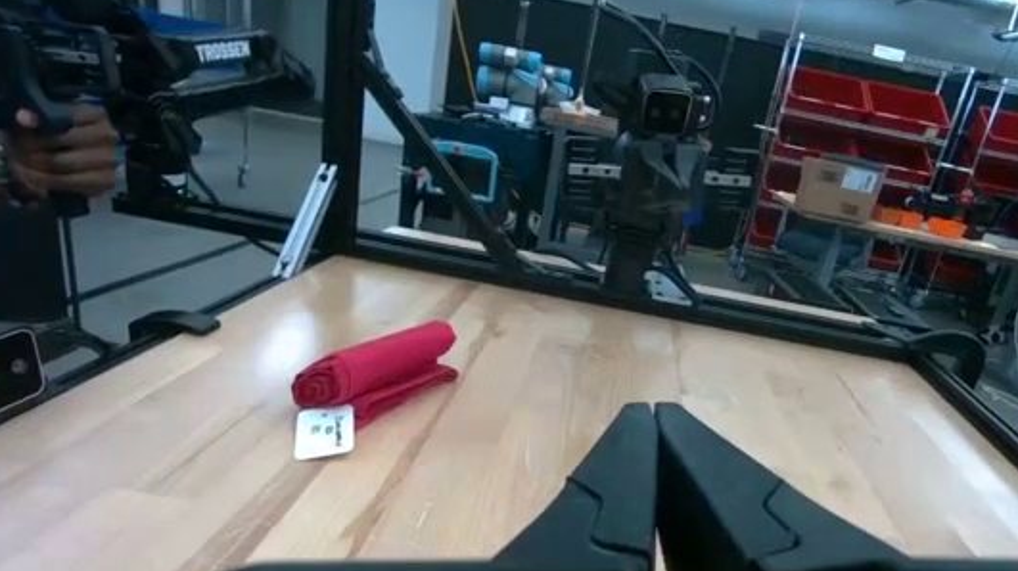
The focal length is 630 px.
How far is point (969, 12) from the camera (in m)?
3.635
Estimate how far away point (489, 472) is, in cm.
37.6
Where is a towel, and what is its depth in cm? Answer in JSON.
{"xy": [376, 368], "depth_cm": 42.4}
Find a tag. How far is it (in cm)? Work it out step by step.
Pixel: (323, 432)
Edge pixels: (294, 436), (353, 430)
Apparent span = √((353 - 294)² + (436 - 430)²) = 59 px
Physical span ≈ 3.4 cm
Depth = focal length × physical span / apparent span = 630 × 3.4 / 59 = 36.3 cm
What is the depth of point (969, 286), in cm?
348.4
